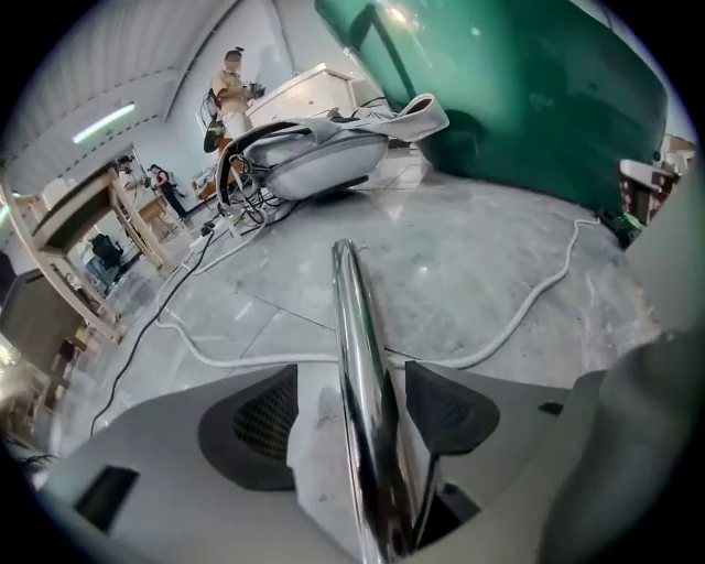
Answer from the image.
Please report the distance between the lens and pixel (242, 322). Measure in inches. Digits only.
7.2
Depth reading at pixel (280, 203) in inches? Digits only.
20.2
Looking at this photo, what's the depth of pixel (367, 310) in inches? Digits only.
5.3
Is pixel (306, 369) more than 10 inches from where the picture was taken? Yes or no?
no
